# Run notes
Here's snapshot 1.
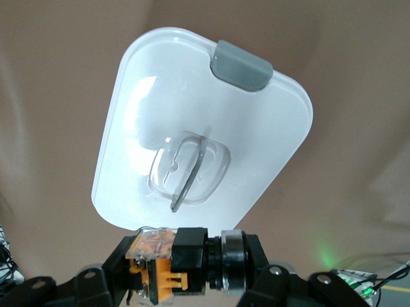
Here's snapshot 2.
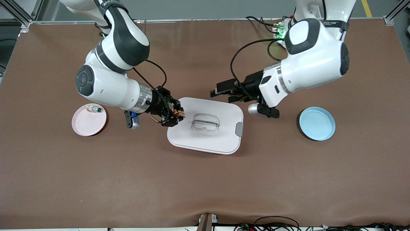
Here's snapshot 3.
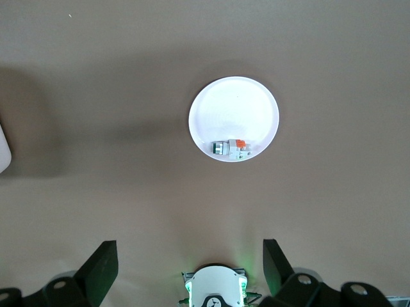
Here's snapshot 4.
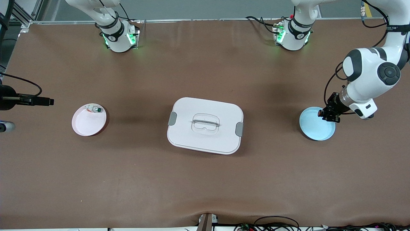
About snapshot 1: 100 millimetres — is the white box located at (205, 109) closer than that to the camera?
No.
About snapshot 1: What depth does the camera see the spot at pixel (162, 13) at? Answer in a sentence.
The depth is 363 millimetres.
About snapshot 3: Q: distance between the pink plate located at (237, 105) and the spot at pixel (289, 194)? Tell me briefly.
Around 268 millimetres, point to point.
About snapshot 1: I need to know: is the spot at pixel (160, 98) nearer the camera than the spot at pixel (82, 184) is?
Yes.
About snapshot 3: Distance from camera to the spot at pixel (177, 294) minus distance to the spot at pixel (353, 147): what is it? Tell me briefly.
Something like 247 millimetres.
